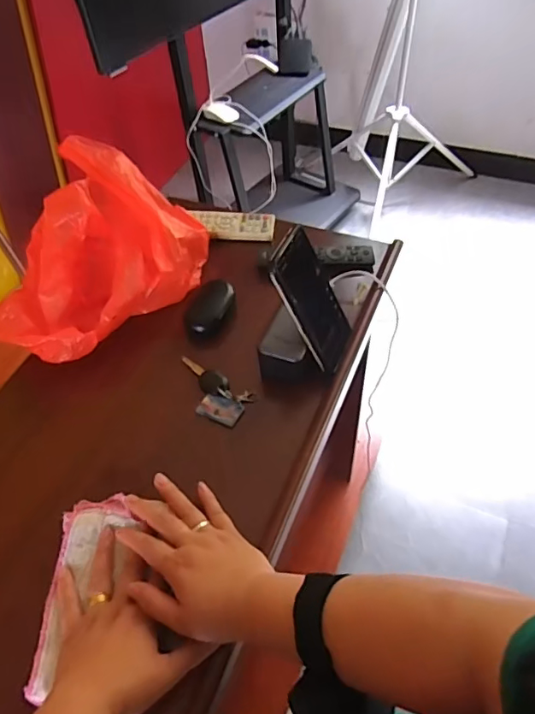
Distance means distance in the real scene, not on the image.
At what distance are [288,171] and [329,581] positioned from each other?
1994 mm

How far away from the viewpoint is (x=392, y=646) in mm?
305

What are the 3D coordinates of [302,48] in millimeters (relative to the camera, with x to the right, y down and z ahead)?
(117, -1027, 1732)

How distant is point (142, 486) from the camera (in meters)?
0.514

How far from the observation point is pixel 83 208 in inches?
24.88

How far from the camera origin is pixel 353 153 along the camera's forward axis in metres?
2.195

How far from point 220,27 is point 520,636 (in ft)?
8.020

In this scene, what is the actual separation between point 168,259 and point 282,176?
1.597m

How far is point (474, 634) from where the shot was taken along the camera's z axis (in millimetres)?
268

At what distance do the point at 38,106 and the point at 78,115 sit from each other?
14.1cm

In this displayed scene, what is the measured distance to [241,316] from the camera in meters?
0.680

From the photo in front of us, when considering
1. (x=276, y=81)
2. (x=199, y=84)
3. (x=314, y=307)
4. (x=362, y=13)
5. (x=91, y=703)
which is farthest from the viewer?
(x=199, y=84)

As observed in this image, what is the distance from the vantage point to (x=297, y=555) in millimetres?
1113

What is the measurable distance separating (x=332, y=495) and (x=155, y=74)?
146.6 centimetres

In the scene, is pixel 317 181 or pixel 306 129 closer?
pixel 317 181

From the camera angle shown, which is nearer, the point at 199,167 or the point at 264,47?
the point at 199,167

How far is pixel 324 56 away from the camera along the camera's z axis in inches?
88.71

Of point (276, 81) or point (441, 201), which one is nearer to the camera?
point (276, 81)

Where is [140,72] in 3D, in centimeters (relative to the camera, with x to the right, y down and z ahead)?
(-42.1, -94.3, 171.6)

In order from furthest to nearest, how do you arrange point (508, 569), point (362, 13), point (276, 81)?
point (362, 13) > point (276, 81) > point (508, 569)

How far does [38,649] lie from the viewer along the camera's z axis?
1.411 ft

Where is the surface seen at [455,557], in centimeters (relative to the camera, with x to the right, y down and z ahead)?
(47.6, 51.1, 130.6)

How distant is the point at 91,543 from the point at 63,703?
14.4cm
